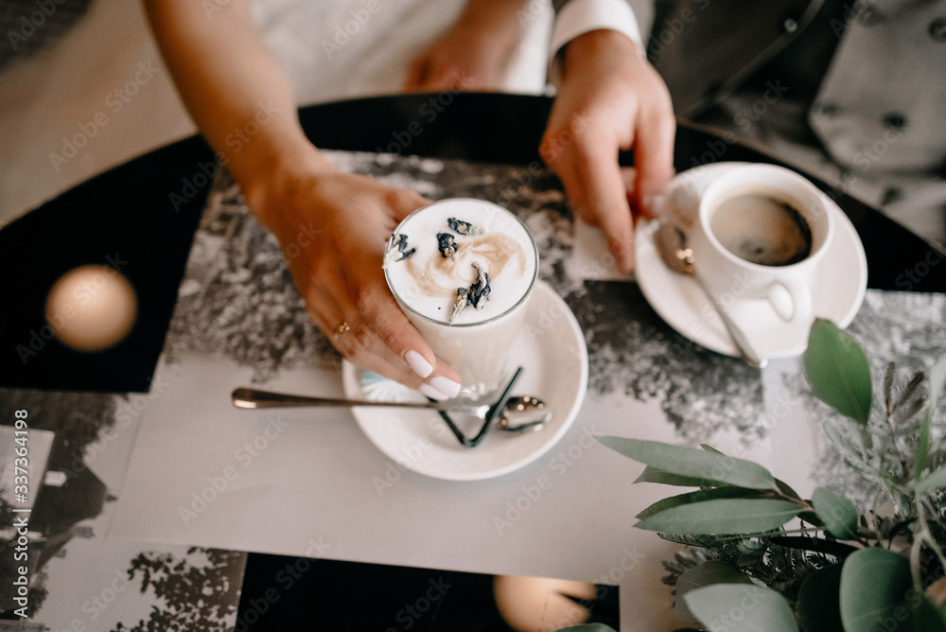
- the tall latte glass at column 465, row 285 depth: 301 millimeters
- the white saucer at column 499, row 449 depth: 347 millimeters
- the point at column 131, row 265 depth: 408 millimeters
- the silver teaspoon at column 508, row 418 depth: 354 millimeters
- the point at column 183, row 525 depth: 339 millimeters
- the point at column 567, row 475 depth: 350 millimeters
